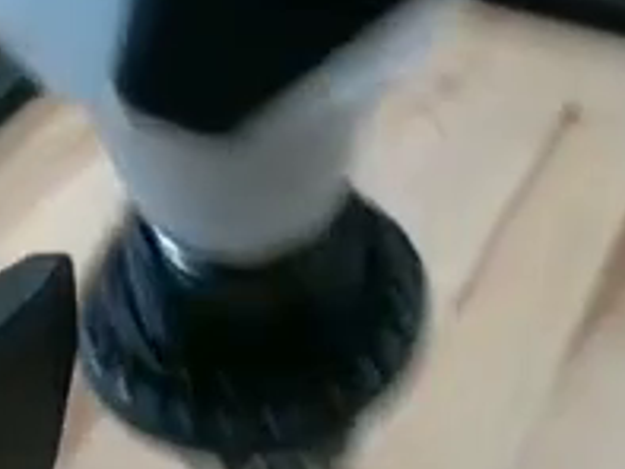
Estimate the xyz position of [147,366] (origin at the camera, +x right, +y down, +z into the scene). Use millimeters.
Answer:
(-23, 18, 144)

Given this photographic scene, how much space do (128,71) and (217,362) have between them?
0.067 meters

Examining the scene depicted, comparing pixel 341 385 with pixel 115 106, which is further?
pixel 341 385

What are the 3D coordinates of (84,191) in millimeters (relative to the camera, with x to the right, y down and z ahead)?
(-105, -20, 473)

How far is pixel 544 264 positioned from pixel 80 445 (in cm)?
19.4

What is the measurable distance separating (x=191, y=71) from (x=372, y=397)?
7.6 cm

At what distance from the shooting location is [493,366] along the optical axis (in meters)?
0.394

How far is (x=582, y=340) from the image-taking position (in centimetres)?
39.9

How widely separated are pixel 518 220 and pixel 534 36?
0.129 m

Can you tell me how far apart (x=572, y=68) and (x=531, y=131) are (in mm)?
53

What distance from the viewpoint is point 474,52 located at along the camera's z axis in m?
0.519

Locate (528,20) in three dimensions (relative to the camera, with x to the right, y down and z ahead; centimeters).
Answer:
(11.3, -11.3, 53.4)

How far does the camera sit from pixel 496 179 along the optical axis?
45.9cm

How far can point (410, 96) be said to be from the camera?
50.0cm

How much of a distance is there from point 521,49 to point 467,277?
15.2 centimetres

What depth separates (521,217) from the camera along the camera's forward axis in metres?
0.442

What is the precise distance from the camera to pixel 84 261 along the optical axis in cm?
44.4

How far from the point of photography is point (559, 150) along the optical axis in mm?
467

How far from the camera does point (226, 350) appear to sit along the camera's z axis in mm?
141
